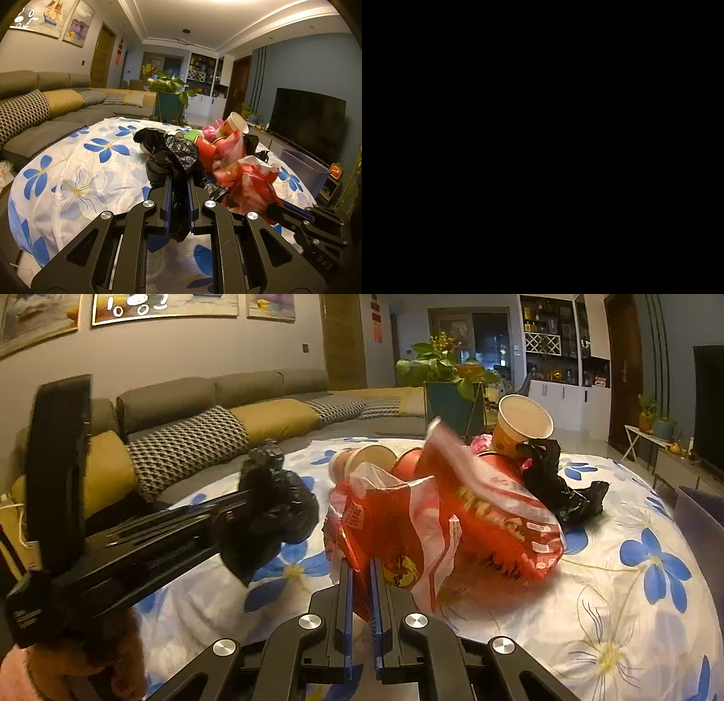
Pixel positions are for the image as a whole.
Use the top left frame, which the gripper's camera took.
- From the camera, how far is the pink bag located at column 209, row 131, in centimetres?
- Depth: 39.5cm.
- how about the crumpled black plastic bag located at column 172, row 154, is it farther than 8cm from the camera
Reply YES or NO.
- YES
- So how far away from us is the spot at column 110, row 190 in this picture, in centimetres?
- Roughly 17.0cm.
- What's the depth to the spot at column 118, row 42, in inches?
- The depth is 105.3in.
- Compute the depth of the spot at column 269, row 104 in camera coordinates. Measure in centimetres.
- I'd say 224.0cm.
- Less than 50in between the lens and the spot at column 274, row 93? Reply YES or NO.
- NO
